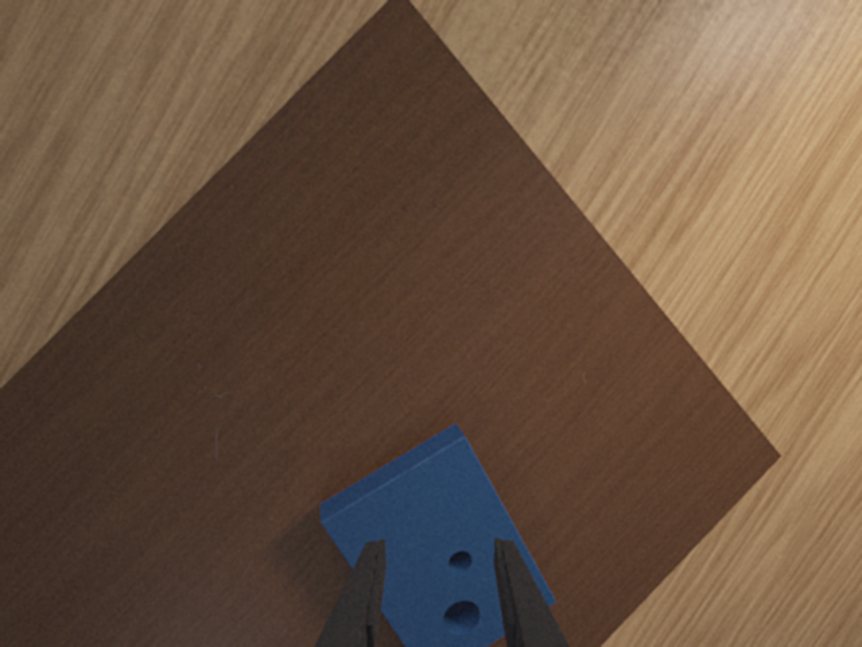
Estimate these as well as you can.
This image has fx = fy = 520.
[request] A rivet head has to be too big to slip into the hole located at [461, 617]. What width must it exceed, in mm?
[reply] 18 millimetres.
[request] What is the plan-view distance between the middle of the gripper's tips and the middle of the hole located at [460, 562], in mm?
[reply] 90 millimetres.
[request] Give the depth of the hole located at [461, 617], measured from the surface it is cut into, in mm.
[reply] 12 millimetres.
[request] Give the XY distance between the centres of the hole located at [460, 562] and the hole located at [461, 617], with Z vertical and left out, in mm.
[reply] 29 millimetres.
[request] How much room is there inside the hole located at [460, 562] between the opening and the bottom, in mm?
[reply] 10 millimetres.
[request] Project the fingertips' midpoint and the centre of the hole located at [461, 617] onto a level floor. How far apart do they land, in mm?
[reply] 117 millimetres.
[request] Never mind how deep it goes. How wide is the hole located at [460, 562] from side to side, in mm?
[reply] 11 millimetres.
